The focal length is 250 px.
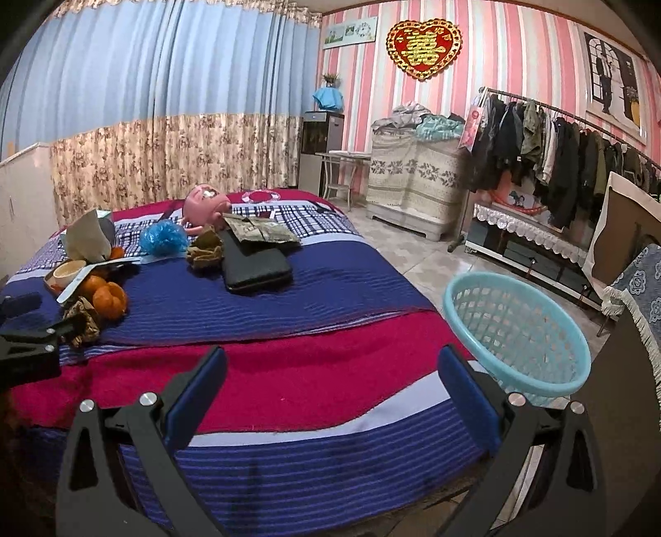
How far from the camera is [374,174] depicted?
6.875ft

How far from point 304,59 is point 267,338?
3381 mm

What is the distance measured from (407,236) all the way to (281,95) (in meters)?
2.12

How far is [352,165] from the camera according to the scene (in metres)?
2.55

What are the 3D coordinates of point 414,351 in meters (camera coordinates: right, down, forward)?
(0.074, 0.071, 0.210)

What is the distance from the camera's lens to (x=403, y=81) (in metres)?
1.97

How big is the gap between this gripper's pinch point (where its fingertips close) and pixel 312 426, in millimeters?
70

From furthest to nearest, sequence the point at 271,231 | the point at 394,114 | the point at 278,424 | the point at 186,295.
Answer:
the point at 394,114 > the point at 271,231 > the point at 186,295 > the point at 278,424

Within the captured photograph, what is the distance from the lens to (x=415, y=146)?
1746 mm

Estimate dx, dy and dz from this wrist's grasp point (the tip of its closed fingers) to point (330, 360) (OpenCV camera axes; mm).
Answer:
(-2, 35, 67)

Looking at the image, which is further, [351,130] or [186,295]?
[351,130]

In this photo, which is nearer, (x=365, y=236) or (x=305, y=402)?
(x=305, y=402)

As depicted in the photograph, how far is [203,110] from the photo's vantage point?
1.88m

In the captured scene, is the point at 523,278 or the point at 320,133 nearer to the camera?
the point at 523,278

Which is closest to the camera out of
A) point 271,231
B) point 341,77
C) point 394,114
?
point 271,231

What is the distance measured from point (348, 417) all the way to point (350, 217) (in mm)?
2195

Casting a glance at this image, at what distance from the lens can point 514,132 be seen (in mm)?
1214

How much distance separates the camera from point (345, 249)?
14.35 inches

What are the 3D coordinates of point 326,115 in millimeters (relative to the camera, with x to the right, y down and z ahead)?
(-49, -1695, 2398)

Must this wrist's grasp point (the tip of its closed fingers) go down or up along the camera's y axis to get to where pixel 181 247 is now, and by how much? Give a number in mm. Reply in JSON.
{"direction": "up", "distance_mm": 71}

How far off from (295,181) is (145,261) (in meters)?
2.96

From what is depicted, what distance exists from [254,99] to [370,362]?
289.7 cm

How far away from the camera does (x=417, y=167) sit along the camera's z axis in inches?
71.24

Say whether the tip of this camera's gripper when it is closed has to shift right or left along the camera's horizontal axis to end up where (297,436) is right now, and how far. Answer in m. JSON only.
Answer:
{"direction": "left", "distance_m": 0.023}

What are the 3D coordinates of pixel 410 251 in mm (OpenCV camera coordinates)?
(550, -140, 1725)

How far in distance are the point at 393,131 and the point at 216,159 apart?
5.753 ft

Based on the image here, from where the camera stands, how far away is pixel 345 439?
142mm
